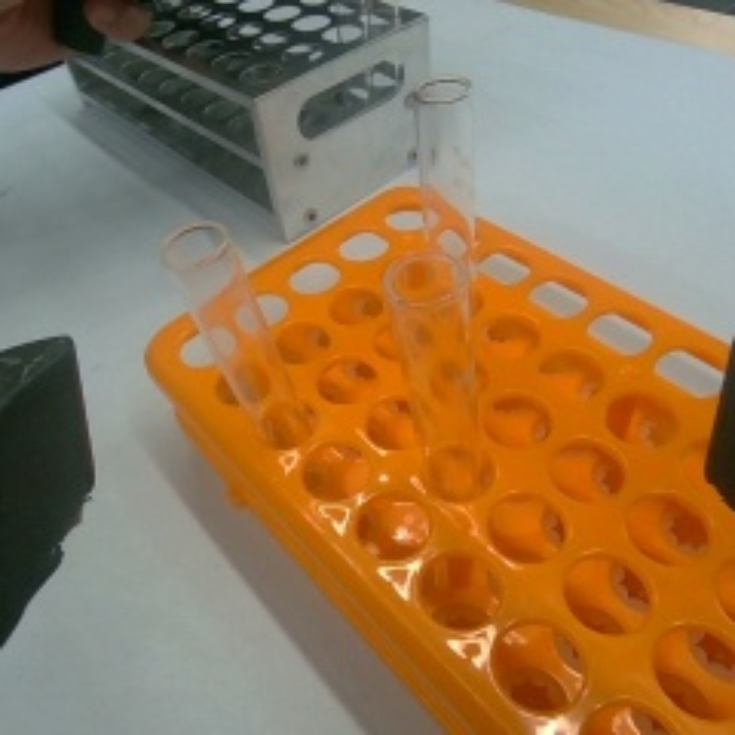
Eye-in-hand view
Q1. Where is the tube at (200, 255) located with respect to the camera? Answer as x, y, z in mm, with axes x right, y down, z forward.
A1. (-31, -23, 136)

